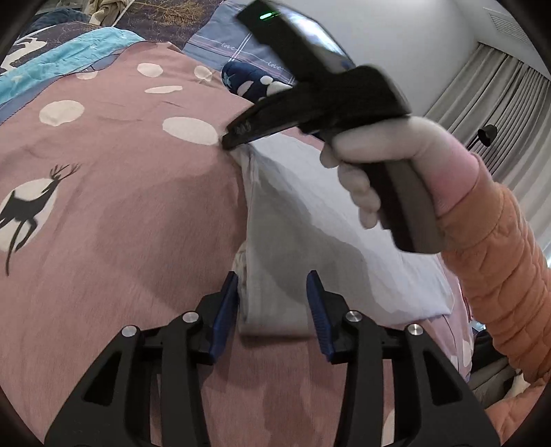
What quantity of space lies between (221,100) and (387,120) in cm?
33.3

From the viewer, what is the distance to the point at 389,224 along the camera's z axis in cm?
14.0

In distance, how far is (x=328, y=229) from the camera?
0.202 metres

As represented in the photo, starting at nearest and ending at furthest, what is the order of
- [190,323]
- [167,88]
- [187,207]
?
1. [190,323]
2. [187,207]
3. [167,88]

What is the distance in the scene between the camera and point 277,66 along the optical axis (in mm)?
847

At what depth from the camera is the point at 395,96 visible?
0.077 m

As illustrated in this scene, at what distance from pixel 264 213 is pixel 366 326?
0.117m

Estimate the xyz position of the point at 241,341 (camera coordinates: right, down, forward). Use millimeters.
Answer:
(-17, 63, 102)

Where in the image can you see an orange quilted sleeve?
[499, 268]

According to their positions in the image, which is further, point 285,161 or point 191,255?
point 285,161

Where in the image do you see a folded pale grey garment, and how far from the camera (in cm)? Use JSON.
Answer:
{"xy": [310, 220], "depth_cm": 19.5}

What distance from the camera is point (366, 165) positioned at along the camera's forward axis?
0.129 m

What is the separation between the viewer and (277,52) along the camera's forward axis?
0.313ft

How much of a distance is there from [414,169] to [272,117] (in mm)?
98

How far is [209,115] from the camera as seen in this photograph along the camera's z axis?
26.5 centimetres

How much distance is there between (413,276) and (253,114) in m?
0.288

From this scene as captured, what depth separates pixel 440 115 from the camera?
1215 mm

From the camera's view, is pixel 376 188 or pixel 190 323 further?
pixel 376 188

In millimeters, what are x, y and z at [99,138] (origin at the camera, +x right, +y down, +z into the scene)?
(-161, -80, 136)
